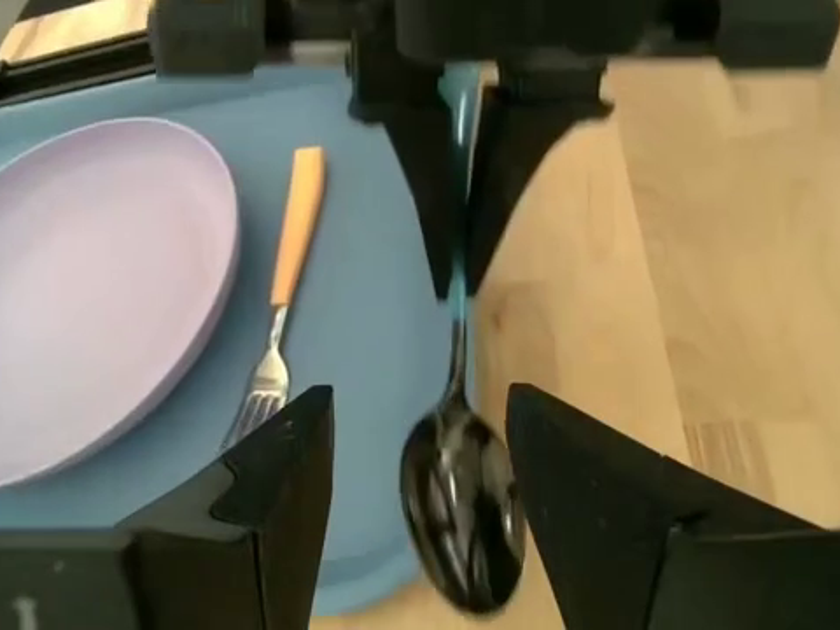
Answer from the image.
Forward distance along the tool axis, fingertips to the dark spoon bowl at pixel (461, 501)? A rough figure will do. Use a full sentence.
The forward offset of the dark spoon bowl at pixel (461, 501) from the gripper's fingertips along the tool axis is 27 millimeters.

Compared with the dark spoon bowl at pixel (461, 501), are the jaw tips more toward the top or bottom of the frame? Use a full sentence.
The jaw tips are nearer the top of the frame than the dark spoon bowl at pixel (461, 501).

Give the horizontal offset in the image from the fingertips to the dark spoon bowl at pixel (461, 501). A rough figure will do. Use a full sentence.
Compared with the fingertips, the dark spoon bowl at pixel (461, 501) sits off to the side by 14 millimeters to the right.

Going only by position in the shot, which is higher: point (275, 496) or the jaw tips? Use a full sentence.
In the shot, the jaw tips appear higher than point (275, 496).

